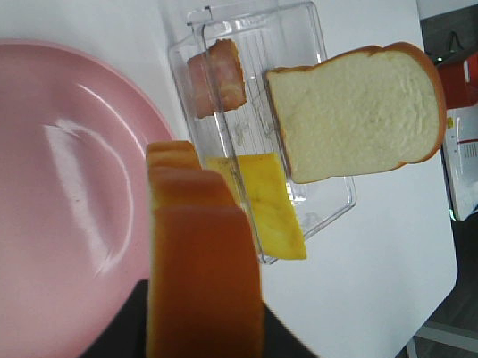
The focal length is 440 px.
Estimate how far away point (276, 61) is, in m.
0.420
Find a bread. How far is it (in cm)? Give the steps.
Pixel: (364, 112)
Opposite edges: (282, 131), (442, 92)
Size in pixels = sqrt((442 - 282)**2 + (131 - 92)**2) = 165 px
True size ~ 13.1 cm
Depth = focal length * true size / size in pixels = 440 * 13.1 / 165 = 34.9 cm
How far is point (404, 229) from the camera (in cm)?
57.0
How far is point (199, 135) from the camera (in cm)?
36.1
